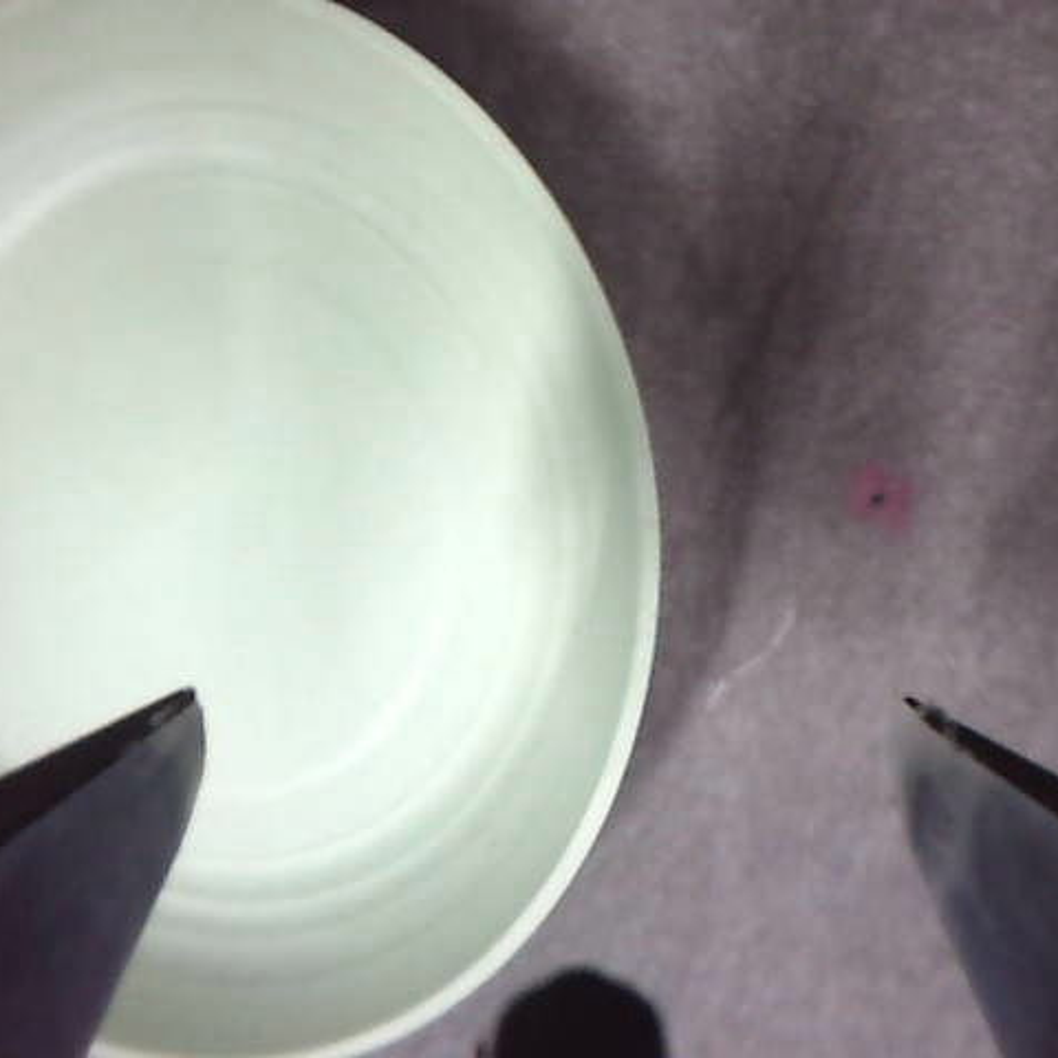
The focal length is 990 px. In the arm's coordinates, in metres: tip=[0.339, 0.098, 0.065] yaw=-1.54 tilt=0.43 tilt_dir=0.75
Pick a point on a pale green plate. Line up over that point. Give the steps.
Pale green plate: pixel (243, 397)
Where the gripper would land: (626, 669)
Gap right in the image ≈ -0.085 m
Gap up in the image ≈ 0.048 m
Image right, in the arm's axes = (cos(yaw), sin(yaw)) = (cos(-1.54), sin(-1.54)) = (0.031, -1.000)
Image up, in the arm's axes = (-sin(yaw), cos(yaw)) = (1.000, 0.031)
Move = gap right · image right + gap up · image up = -0.085 · (0.031, -1.000) + 0.048 · (1.000, 0.031) = (0.045, 0.086) m
New position = tip + move = (0.339, 0.098) + (0.045, 0.086) = (0.384, 0.184) m
Length of the move = √(0.045² + 0.086²) = 0.097 m
Lined up already (within 0.02 m)? 0.097 ≥ 0.02, so no
